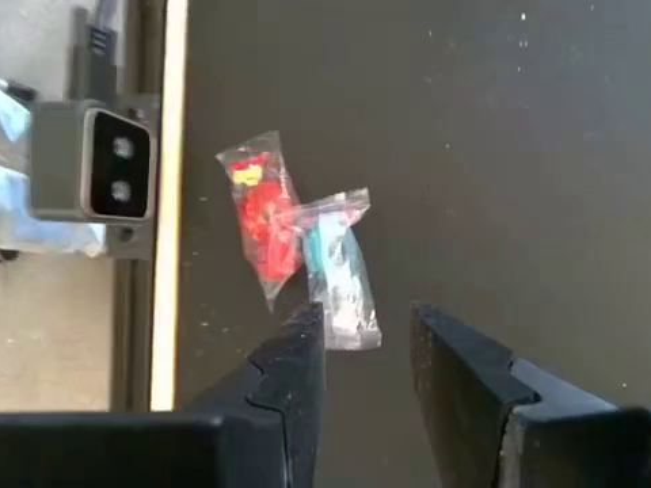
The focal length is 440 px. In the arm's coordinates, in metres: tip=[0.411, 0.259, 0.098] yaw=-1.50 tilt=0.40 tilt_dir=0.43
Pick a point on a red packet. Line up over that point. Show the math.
Red packet: pixel (262, 216)
Spot straight below the gripper: (385, 288)
Offset right in the picture: about -0.055 m
Offset up in the picture: about 0.033 m
Picture right, in the arm's axes = (cos(yaw), sin(yaw)) = (cos(-1.50), sin(-1.50)) = (0.071, -0.997)
Picture up, in the arm's axes = (-sin(yaw), cos(yaw)) = (0.997, 0.071)
Move = offset right * picture right + offset up * picture up = -0.055 * (0.071, -0.997) + 0.033 * (0.997, 0.071) = (0.029, 0.057) m
Goal = tip + move = (0.411, 0.259) + (0.029, 0.057) = (0.440, 0.316) m
Length of the move = sqrt(0.029^2 + 0.057^2) = 0.064 m
Lined up before the move (within 0.02 m)? 0.064 >= 0.02, so no
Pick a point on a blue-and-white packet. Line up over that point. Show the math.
Blue-and-white packet: pixel (339, 271)
Spot straight below the gripper: (385, 288)
Offset right in the picture: about -0.020 m
Offset up in the picture: about 0.008 m
Picture right, in the arm's axes = (cos(yaw), sin(yaw)) = (cos(-1.50), sin(-1.50)) = (0.071, -0.997)
Picture up, in the arm's axes = (-sin(yaw), cos(yaw)) = (0.997, 0.071)
Move = offset right * picture right + offset up * picture up = -0.020 * (0.071, -0.997) + 0.008 * (0.997, 0.071) = (0.007, 0.021) m
Goal = tip + move = (0.411, 0.259) + (0.007, 0.021) = (0.418, 0.280) m
Length of the move = sqrt(0.007^2 + 0.021^2) = 0.022 m
Lined up before the move (within 0.02 m)? 0.022 >= 0.02, so no
